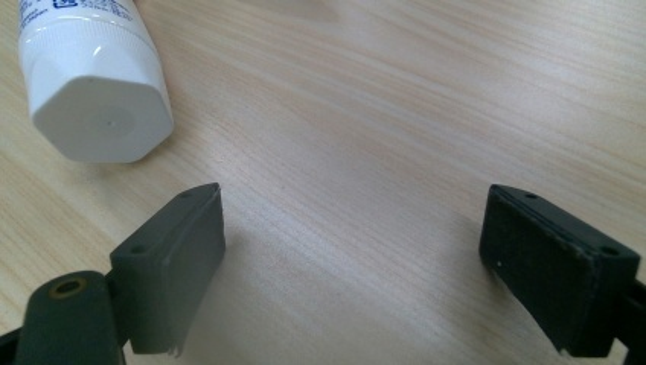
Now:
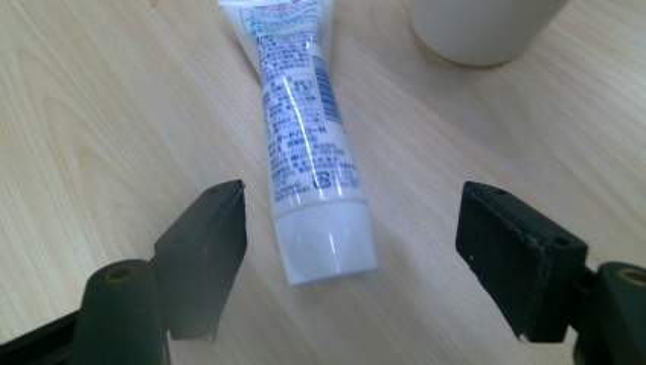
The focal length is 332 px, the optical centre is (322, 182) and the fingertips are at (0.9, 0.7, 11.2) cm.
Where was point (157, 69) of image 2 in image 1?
out of view
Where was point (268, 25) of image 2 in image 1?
out of view
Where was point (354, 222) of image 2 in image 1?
[112, 41]
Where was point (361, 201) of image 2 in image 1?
[130, 31]
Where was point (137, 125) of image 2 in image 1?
out of view
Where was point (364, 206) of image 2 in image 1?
[136, 36]
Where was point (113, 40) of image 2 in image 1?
out of view
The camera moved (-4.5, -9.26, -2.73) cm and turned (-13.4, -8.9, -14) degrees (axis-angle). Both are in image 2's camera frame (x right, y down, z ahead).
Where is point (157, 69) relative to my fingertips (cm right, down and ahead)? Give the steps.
Same point in image 1: out of view, so can't triangulate
Estimated depth ≈ 18.5 cm
Right of the camera = (x − centre x) × depth / focal length = (157 − 322) × 18.5 / 332 = -9.2 cm
Down from the camera = (y − centre y) × depth / focal length = (69 − 182) × 18.5 / 332 = -6.3 cm
From the fingertips = (right, down, depth) − fingertips = (-9.2, -6.3, 18.5) − (0.9, 0.7, 11.2) = (-10.1, -7.0, 7.3) cm
Between the fingers? no
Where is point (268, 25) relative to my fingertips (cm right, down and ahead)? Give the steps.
Same point in image 1: out of view, so can't triangulate
Estimated depth ≈ 15.2 cm
Right of the camera = (x − centre x) × depth / focal length = (268 − 322) × 15.2 / 332 = -2.5 cm
Down from the camera = (y − centre y) × depth / focal length = (25 − 182) × 15.2 / 332 = -7.2 cm
From the fingertips = (right, down, depth) − fingertips = (-2.5, -7.2, 15.2) − (0.9, 0.7, 11.2) = (-3.4, -7.9, 4.0) cm
Between the fingers? no
